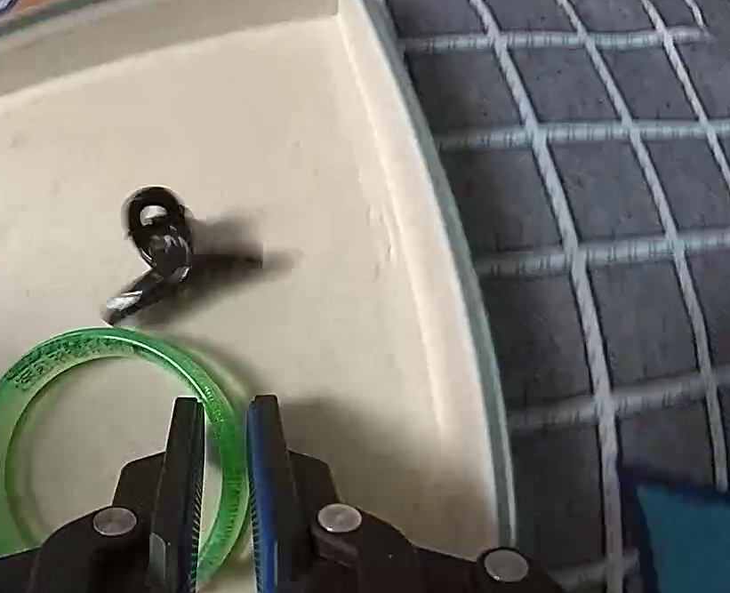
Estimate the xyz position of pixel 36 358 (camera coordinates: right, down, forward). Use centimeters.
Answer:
(-8.8, 1.8, 12.8)

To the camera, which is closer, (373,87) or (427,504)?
(427,504)

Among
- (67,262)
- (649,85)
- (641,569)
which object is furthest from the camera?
(649,85)

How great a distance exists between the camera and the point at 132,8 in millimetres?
160

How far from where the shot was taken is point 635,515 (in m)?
0.13

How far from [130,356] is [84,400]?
0.02m

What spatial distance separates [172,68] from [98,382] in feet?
0.38

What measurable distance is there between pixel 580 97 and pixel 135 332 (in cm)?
16.4

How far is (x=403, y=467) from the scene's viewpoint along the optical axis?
5.17 inches

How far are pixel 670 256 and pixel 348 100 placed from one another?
0.12 m

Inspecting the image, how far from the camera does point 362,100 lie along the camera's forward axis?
169 mm

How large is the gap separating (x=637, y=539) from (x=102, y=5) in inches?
9.29

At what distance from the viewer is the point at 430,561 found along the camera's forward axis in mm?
76

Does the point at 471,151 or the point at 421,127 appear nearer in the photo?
the point at 421,127

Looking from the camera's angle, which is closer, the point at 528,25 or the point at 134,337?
the point at 134,337

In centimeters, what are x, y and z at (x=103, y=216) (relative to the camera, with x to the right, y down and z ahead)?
(-8.0, -2.5, 15.3)

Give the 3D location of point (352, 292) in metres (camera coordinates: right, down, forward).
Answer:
(-0.003, -0.001, 0.147)

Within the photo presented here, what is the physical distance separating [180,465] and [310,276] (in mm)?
73

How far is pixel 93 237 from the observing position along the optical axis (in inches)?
5.93

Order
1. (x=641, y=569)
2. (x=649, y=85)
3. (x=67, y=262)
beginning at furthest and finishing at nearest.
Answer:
(x=649, y=85) > (x=67, y=262) > (x=641, y=569)

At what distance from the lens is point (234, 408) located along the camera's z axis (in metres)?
0.13

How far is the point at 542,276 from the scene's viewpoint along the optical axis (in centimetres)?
15.2

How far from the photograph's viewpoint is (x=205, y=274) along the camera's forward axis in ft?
0.48
